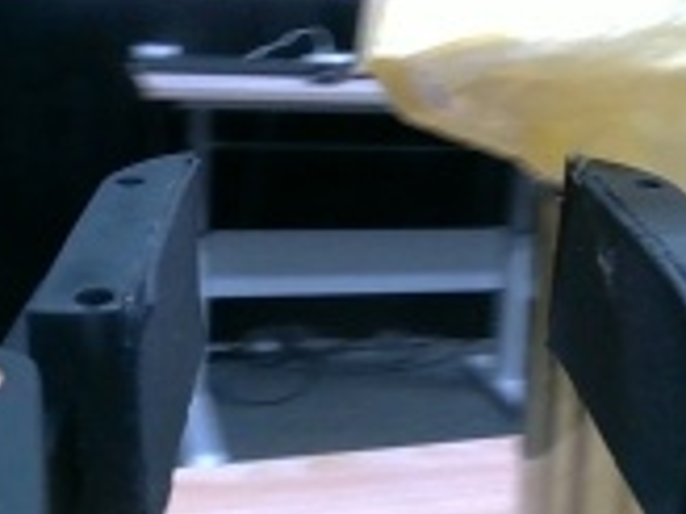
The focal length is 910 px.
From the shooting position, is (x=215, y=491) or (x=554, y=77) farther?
(x=215, y=491)

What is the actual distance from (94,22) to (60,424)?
6.482 ft

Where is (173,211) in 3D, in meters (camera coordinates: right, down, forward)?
(-0.017, -0.005, 0.092)

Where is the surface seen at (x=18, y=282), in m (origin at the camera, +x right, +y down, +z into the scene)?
(-0.735, 0.056, 2.026)

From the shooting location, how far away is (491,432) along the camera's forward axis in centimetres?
196.0

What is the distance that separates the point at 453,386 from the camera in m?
2.16

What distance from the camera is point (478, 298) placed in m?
2.34

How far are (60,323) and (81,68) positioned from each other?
6.499ft

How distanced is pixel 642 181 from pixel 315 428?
1.84 m

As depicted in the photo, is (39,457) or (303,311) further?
(303,311)

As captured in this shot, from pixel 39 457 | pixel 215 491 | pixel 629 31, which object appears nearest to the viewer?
pixel 39 457

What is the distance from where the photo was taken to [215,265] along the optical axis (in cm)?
193.4

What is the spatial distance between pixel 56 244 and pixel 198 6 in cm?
63.6

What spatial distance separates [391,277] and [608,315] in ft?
6.51

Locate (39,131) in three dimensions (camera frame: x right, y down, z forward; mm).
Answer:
(-667, -275, 1942)

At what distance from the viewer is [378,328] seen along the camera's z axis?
7.657ft

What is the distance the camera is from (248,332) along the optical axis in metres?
2.25

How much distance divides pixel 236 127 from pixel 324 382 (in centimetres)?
62.1

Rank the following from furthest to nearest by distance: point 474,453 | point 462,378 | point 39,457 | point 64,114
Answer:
point 462,378 > point 64,114 > point 474,453 > point 39,457

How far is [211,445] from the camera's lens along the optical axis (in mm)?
1759

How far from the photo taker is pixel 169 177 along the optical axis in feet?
0.33

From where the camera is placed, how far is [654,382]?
8.4 cm

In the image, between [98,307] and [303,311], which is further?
[303,311]
